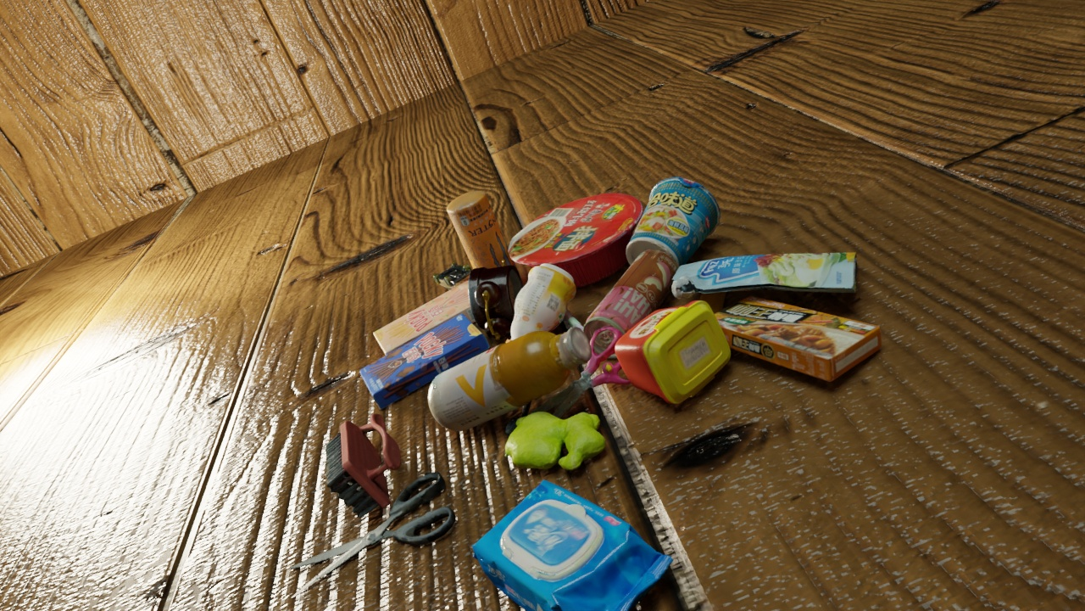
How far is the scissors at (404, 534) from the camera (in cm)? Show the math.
Opposite edges: (303, 588), (443, 490)
True size parallel to the image plane ≈ 16.3 cm
Apparent size = √((443 - 303)² + (588 - 490)²) = 171 px
Focal length ≈ 780 px
Depth = focal length · true size / apparent size = 780 · 16.3 / 171 = 74.4 cm
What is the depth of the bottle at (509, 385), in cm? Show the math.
Opposite edges: (430, 411), (589, 341)
True size parallel to the image plane ≈ 18.0 cm
Apparent size = √((589 - 430)² + (411 - 341)²) = 174 px
Depth = focal length · true size / apparent size = 780 · 18.0 / 174 = 80.7 cm
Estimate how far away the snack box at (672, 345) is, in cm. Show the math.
Opposite edges: (626, 378), (721, 326)
True size parallel to the image plane ≈ 10.7 cm
Apparent size = √((721 - 626)² + (378 - 326)²) = 108 px
Depth = focal length · true size / apparent size = 780 · 10.7 / 108 = 77.3 cm
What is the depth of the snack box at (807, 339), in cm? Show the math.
Opposite edges: (715, 314), (876, 352)
True size parallel to the image plane ≈ 15.9 cm
Apparent size = √((876 - 715)² + (352 - 314)²) = 165 px
Depth = focal length · true size / apparent size = 780 · 15.9 / 165 = 75.2 cm
